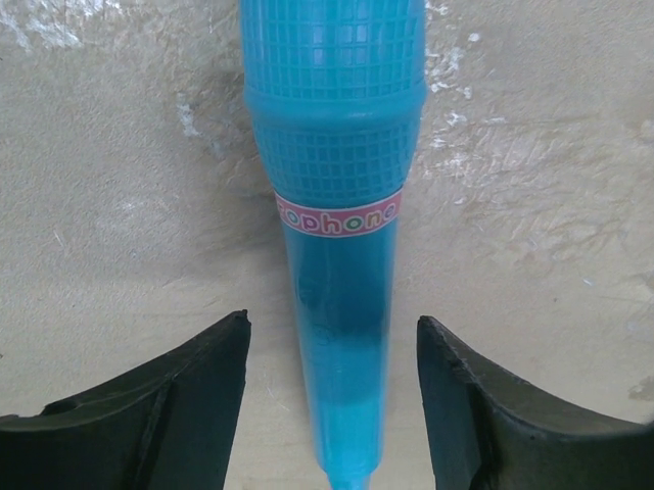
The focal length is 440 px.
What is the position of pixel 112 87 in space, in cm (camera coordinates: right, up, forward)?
(-6.0, 4.4, 12.8)

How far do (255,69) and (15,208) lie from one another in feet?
0.323

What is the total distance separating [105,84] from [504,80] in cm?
11.9

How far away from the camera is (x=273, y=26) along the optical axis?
0.290 ft

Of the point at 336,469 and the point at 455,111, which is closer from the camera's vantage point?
the point at 455,111

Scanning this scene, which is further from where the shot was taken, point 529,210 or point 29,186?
point 529,210

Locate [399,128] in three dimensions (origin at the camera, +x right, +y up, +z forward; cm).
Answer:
(1.7, 2.7, 10.1)

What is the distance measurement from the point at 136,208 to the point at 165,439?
0.287ft

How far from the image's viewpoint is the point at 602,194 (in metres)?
0.162

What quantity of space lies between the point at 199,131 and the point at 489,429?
0.114 m

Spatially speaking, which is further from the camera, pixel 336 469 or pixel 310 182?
pixel 336 469

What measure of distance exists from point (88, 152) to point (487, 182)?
13.1cm

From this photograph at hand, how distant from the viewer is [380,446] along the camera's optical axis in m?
0.185

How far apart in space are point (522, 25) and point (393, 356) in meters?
0.139

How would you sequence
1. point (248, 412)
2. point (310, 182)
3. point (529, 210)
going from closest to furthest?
point (310, 182) → point (529, 210) → point (248, 412)

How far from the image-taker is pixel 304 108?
0.094m

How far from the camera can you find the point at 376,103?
95 millimetres

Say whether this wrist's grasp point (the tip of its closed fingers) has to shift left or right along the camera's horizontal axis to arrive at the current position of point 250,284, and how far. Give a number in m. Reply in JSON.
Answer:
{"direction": "left", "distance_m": 0.031}

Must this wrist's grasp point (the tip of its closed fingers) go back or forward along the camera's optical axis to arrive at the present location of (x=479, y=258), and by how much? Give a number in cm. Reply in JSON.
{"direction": "forward", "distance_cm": 2.4}

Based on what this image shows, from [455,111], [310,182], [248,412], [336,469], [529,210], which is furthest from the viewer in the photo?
[248,412]

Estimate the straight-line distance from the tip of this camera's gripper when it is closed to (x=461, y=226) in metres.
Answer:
0.060

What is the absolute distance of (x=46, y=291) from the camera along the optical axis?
16.1cm

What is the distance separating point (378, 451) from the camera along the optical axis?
185mm

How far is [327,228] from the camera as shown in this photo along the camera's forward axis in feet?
0.370

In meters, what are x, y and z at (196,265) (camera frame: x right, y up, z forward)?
(-0.046, -0.008, 0.161)

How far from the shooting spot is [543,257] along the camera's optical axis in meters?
0.175

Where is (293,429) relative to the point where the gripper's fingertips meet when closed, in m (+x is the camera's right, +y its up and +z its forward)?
(-0.019, -0.065, 0.068)
